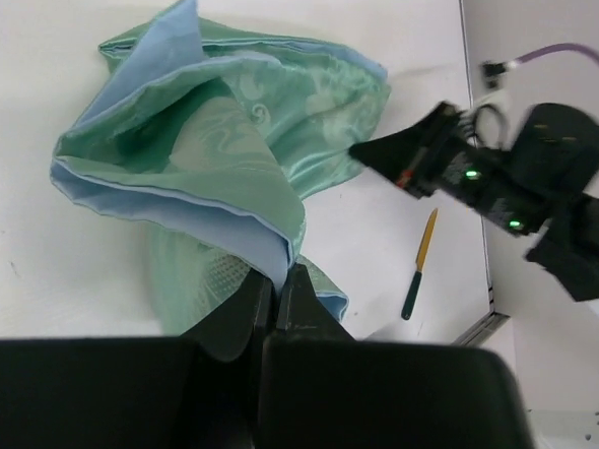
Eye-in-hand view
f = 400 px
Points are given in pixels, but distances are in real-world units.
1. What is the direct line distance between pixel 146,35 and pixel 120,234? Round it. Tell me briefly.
~7 inches
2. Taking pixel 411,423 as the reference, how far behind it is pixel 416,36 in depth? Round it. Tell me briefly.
24 inches.
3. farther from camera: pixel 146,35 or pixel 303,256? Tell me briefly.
I think pixel 303,256.
